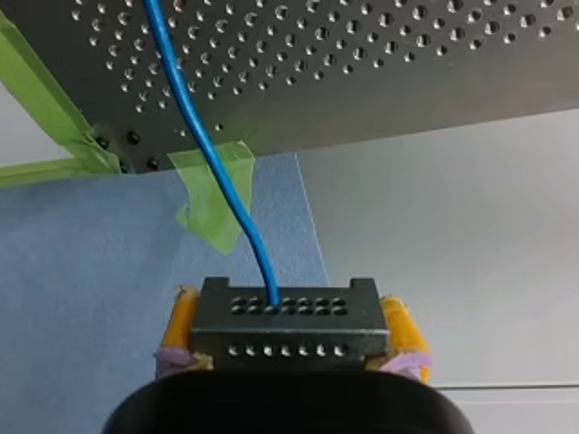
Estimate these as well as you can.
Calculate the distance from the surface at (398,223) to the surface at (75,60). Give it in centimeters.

43.2

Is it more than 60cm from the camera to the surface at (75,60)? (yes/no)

no

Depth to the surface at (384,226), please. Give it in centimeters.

68.5

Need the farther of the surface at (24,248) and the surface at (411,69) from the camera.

surface at (24,248)

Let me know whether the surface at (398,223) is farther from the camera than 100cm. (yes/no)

no

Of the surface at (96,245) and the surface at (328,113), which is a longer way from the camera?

surface at (96,245)

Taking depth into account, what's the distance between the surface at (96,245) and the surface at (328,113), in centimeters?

34.1

